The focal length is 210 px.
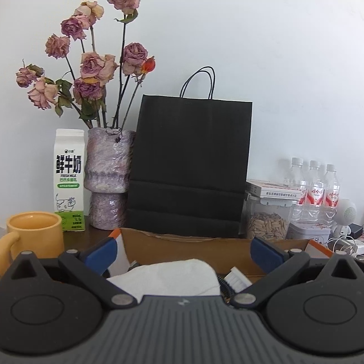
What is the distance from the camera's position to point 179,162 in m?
0.449

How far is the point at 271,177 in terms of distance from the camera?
543 mm

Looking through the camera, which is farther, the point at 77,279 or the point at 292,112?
the point at 292,112

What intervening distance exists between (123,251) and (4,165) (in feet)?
2.312

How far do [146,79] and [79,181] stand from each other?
1.112 ft

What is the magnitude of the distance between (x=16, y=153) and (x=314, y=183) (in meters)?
0.994

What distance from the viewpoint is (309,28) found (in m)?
0.490

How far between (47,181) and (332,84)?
1.002 m

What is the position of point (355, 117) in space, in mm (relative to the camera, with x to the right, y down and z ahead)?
(593, -226, 506)

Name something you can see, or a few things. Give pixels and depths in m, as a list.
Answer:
- yellow mug [33, 238]: 0.223 m
- white brush [237, 279]: 0.178 m
- milk carton [69, 179]: 0.413 m
- open cardboard box [213, 247]: 0.306 m
- black paper bag [191, 167]: 0.447 m
- white cloth [168, 277]: 0.170 m

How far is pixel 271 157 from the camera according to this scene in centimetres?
53.9

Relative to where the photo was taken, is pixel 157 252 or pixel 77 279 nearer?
pixel 77 279

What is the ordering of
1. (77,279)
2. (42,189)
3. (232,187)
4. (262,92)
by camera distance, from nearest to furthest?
(77,279) < (232,187) < (262,92) < (42,189)

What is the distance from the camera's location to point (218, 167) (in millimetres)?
440

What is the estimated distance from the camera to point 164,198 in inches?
17.94

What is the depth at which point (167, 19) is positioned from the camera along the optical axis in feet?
1.720

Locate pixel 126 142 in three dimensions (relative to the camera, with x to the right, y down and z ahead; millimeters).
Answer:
(-128, -91, 463)

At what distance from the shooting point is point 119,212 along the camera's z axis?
0.487 metres
